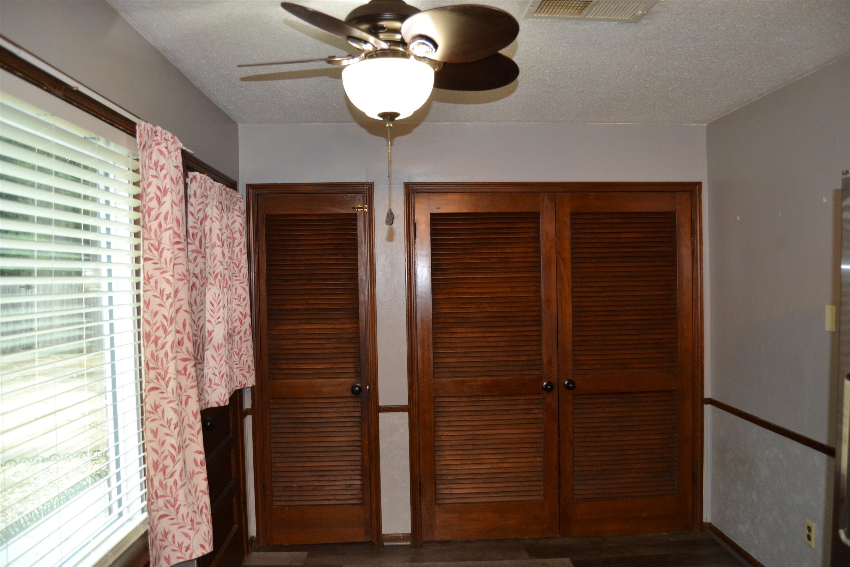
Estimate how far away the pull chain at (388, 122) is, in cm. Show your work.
Edges: (391, 111), (386, 224)
Physical size ≈ 32.9 cm
Size in pixels = √((391 - 386)² + (224 - 111)²) = 113 px
Focal length ≈ 640 px
Depth = focal length × physical size / size in pixels = 640 × 32.9 / 113 = 186.3 cm
